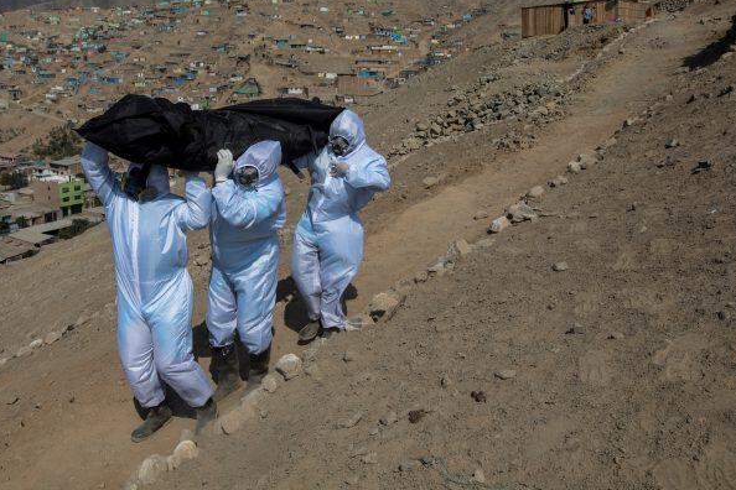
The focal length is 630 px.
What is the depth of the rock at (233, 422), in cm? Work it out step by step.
Edge pixels: (221, 429), (249, 411)
Actual size ≈ 17.4 cm
Size in the image = sqrt((249 - 221)^2 + (429 - 411)^2) = 33 px
Depth = focal length * actual size / size in the image = 630 * 17.4 / 33 = 332.2 cm
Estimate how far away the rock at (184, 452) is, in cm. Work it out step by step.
Edge pixels: (167, 461), (197, 444)
Actual size ≈ 16.9 cm
Size in the image = sqrt((197 - 167)^2 + (461 - 444)^2) = 34 px
Depth = focal length * actual size / size in the image = 630 * 16.9 / 34 = 313.1 cm
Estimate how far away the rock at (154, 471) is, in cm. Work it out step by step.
Edge pixels: (138, 483), (165, 457)
Actual size ≈ 18.6 cm
Size in the image = sqrt((165 - 138)^2 + (483 - 457)^2) = 37 px
Depth = focal length * actual size / size in the image = 630 * 18.6 / 37 = 316.7 cm
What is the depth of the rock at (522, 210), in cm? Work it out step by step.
Edge pixels: (506, 213), (537, 213)
Actual size ≈ 24.8 cm
Size in the image = 537 - 506 = 31 px
Depth = focal length * actual size / size in the image = 630 * 24.8 / 31 = 504.0 cm
